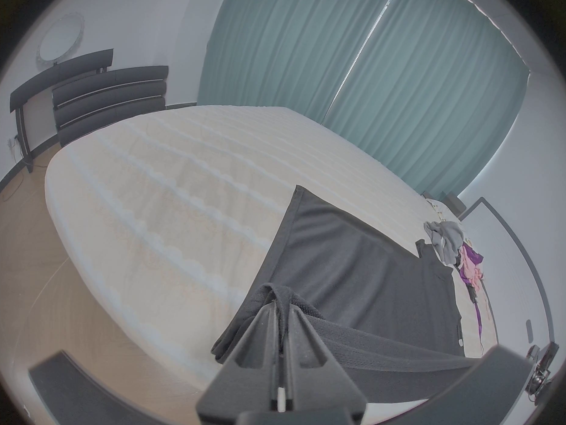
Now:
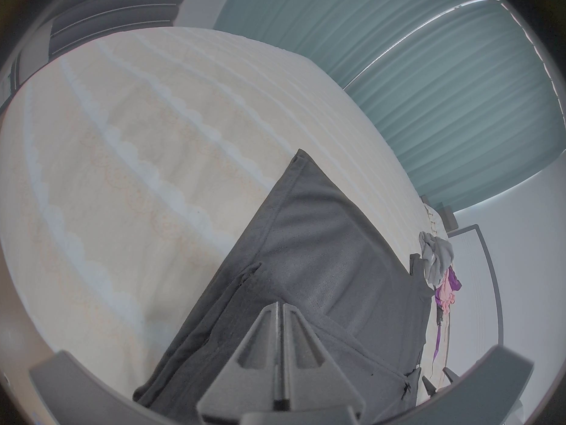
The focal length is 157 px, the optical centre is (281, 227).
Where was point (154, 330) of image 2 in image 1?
[232, 293]
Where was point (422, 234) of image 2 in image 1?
[426, 223]
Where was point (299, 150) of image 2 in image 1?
[297, 185]
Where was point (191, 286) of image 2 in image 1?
[252, 266]
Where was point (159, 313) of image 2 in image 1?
[235, 282]
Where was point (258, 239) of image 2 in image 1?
[284, 239]
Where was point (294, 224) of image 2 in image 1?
[304, 230]
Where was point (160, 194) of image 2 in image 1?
[224, 222]
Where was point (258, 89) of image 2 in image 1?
[258, 151]
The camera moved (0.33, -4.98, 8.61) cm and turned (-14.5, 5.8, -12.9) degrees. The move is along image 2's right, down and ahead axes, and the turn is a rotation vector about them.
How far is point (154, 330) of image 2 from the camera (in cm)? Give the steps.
Match in image 1: (232, 293)
Lens distortion: too large to triangulate
Depth by eye: about 7.0 cm
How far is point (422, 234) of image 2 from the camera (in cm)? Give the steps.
Match in image 1: (426, 223)
Lens distortion: too large to triangulate
Depth by eye: about 52.6 cm
